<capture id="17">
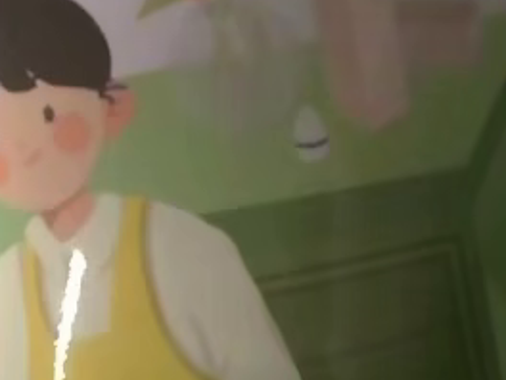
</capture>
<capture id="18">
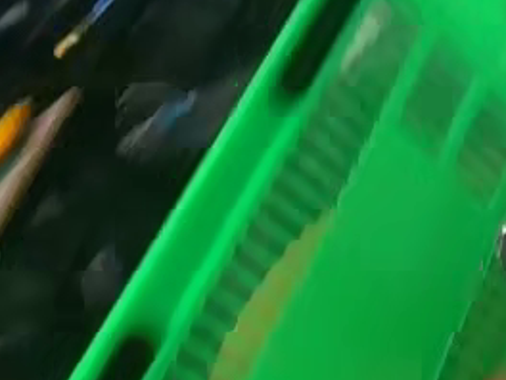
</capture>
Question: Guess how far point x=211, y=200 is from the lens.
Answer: About 27.6cm

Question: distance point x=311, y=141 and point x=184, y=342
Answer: About 9.5cm

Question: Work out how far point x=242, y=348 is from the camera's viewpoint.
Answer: About 27.7cm

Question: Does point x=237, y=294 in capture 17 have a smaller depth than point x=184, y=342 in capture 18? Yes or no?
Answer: Yes

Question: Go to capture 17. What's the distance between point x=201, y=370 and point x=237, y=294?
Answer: About 0.7cm

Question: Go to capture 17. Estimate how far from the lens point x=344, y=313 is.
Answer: About 6.0cm

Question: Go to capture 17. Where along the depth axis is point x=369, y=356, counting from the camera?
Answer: About 6.0cm

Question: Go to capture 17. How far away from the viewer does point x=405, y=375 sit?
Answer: About 6.0cm

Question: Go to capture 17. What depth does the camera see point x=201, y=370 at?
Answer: About 6.0cm

